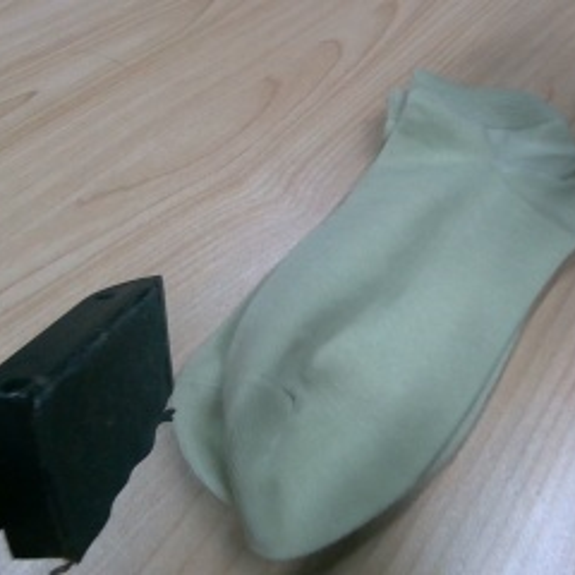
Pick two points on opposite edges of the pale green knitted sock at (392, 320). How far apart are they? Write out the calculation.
Real size ≈ 7.4 cm
Edge pixels: (297, 247), (487, 393)
Size in the image = √((487 - 297)² + (393 - 247)²) = 240 px
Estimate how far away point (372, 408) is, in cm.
14.3
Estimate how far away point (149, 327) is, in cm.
8.6
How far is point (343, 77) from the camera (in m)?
0.23
